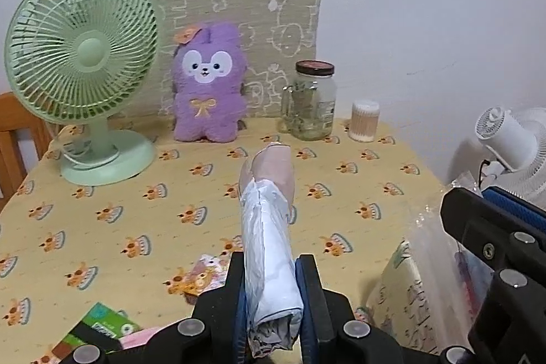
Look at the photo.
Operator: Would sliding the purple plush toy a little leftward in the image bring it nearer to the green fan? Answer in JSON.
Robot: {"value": "yes"}
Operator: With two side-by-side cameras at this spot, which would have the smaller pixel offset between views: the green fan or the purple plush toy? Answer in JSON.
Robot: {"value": "the purple plush toy"}
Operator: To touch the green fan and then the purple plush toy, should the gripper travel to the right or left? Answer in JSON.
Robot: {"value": "right"}
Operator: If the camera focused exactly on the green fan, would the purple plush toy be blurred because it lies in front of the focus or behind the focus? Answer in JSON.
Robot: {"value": "behind the focus"}
